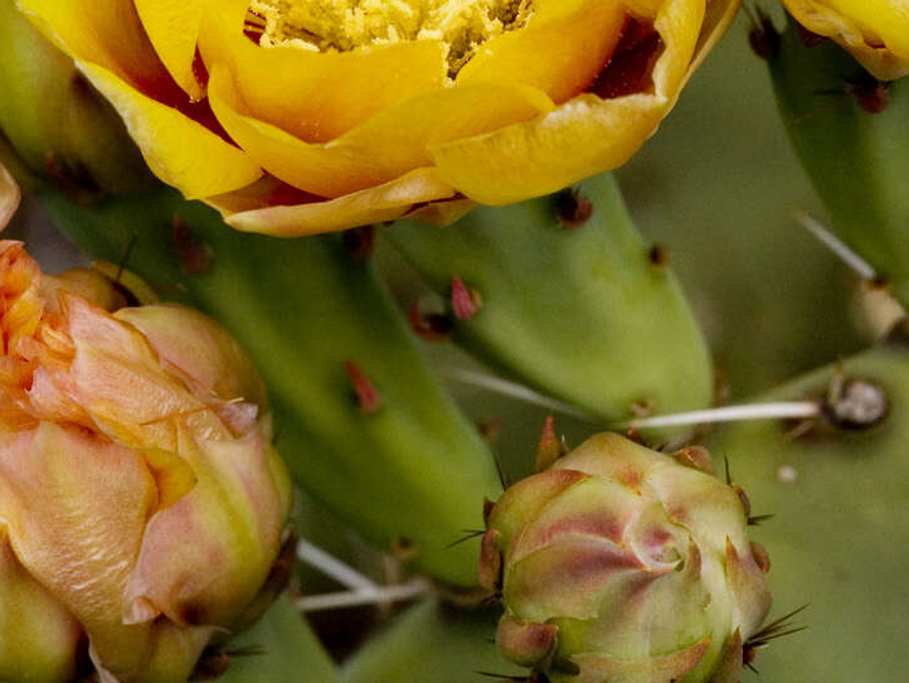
**Question:** At what distance from the camera does the yellow petal @ x=379, y=139 appear? (Unit: centimetres)
**Answer:** 25.3

